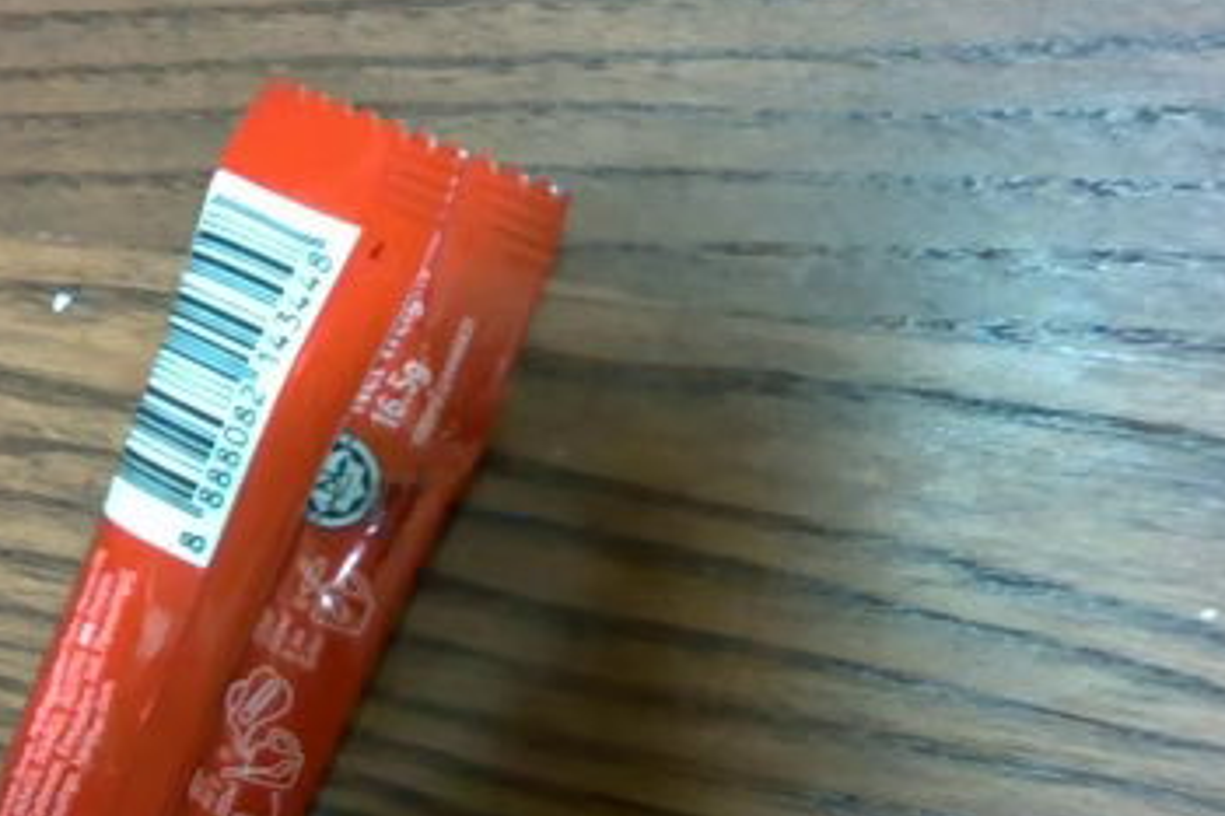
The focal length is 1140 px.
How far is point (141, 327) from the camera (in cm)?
11.1
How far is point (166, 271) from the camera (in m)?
0.111
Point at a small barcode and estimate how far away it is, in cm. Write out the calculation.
Position in the image: (267, 250)
Edges: (144, 537), (288, 199)
Apparent size = sqrt((288 - 144)**2 + (537 - 199)**2) = 367 px
Real size ~ 3.2 cm
Distance from the camera = focal length * real size / apparent size = 1140 * 3.2 / 367 = 9.9 cm
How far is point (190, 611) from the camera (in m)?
0.098
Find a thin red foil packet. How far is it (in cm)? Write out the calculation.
Position in the image: (376, 243)
Edges: (66, 615), (345, 718)
Apparent size = sqrt((345 - 66)**2 + (718 - 615)**2) = 297 px
Real size ~ 2.7 cm
Distance from the camera = focal length * real size / apparent size = 1140 * 2.7 / 297 = 10.4 cm
